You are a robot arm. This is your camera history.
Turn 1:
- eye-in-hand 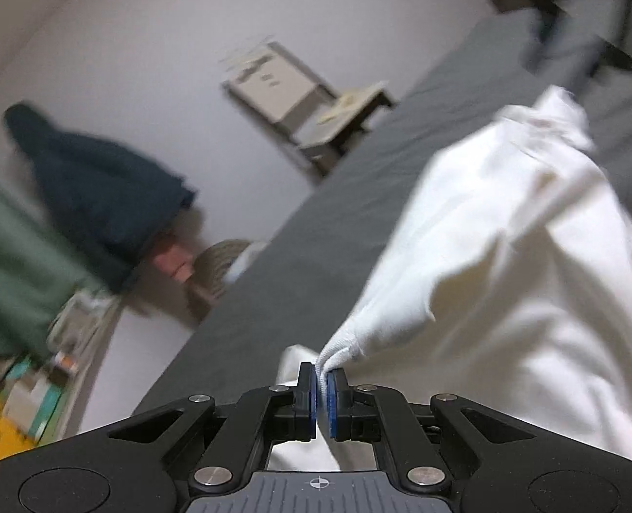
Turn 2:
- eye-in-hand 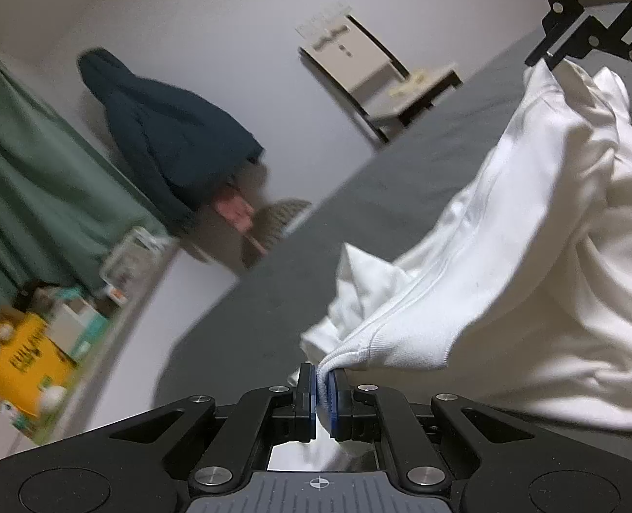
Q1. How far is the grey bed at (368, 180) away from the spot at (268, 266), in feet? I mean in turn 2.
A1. 1.0

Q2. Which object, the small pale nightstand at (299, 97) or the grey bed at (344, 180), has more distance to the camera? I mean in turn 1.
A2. small pale nightstand

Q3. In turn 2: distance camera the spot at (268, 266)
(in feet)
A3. 2.8

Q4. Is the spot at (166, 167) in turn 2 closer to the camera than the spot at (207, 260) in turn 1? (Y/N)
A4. Y

